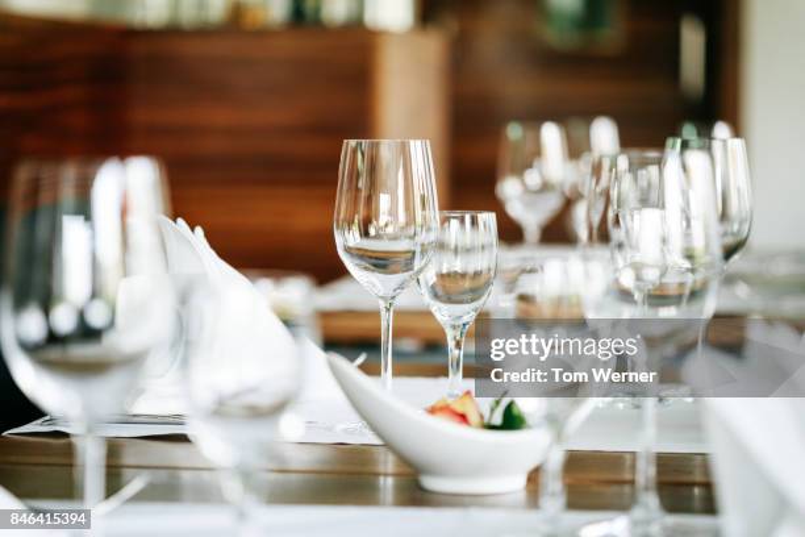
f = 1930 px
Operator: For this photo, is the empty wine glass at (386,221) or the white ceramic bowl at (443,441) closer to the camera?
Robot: white ceramic bowl
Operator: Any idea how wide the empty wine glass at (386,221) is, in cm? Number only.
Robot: 7.9
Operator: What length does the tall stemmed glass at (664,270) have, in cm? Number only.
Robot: 25.0
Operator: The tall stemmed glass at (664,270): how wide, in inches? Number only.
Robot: 2.7
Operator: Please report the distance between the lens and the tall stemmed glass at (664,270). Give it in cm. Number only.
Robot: 124.8
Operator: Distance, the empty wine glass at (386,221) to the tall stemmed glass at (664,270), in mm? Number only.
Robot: 266
